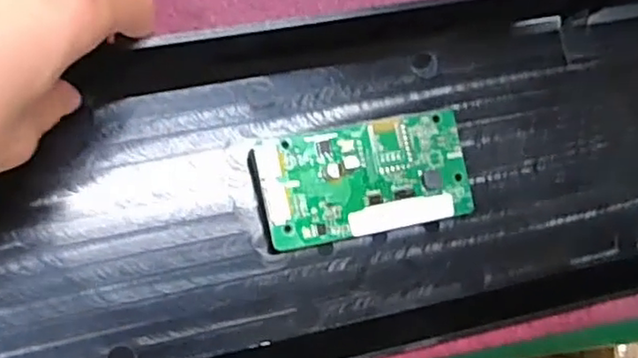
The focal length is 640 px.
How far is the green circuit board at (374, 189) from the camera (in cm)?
28.2
